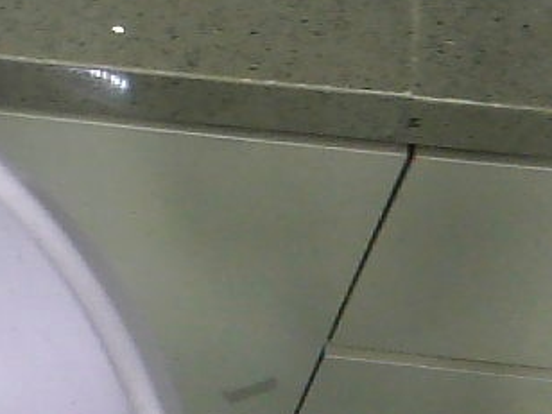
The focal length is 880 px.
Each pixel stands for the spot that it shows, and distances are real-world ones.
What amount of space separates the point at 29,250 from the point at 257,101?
1.161 feet

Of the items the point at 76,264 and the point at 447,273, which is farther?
the point at 447,273

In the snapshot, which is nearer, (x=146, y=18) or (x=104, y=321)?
(x=104, y=321)

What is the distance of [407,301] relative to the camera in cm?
69.1

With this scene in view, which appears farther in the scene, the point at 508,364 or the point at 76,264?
the point at 508,364

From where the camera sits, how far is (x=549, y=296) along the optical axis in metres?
0.65

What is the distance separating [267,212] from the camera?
58.0 centimetres

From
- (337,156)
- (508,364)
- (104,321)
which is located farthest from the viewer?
(508,364)

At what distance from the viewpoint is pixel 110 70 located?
1.523 ft

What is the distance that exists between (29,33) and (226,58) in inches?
4.16

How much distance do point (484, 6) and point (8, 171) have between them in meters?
0.43

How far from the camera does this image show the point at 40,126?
512mm

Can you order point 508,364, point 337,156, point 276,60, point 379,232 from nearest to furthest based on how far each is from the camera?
point 276,60 → point 337,156 → point 379,232 → point 508,364

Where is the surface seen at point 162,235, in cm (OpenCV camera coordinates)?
(-8.0, 2.0, 62.3)

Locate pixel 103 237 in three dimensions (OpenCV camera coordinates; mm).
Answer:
(-123, 22, 626)

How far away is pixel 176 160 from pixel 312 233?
0.12m

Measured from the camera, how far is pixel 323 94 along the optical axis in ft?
1.55

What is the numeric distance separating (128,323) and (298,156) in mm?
422

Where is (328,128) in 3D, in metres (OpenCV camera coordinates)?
(0.028, -0.043, 0.497)

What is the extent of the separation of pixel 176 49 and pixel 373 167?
0.443ft

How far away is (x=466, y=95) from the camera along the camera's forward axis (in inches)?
18.70

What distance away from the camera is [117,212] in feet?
1.95

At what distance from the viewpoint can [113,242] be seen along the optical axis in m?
0.63
